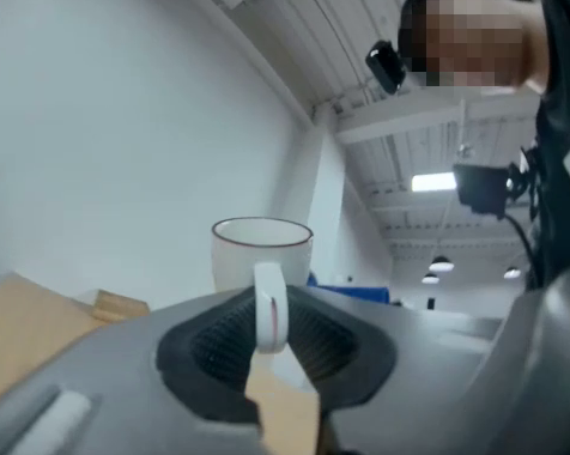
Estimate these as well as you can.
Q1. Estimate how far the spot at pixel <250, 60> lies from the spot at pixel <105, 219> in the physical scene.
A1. 56.1in.

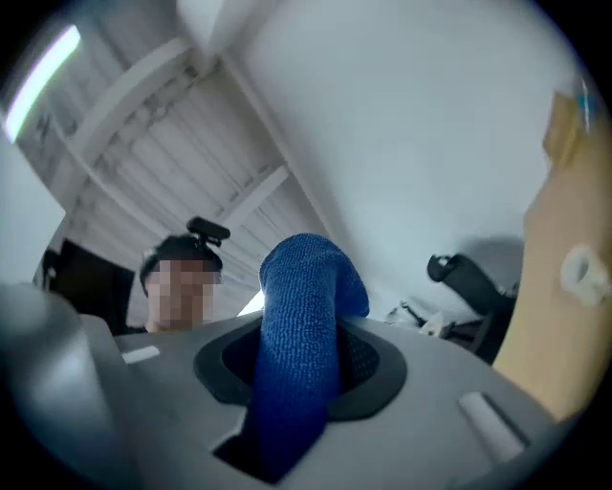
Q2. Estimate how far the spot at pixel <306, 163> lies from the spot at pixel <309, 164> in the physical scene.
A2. 1.4in.

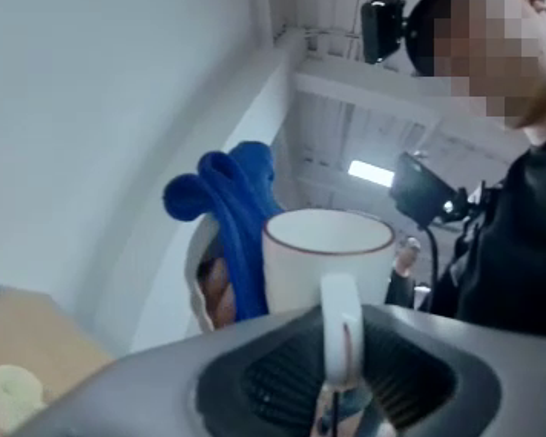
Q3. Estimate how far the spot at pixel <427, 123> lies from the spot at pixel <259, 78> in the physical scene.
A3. 52.9in.

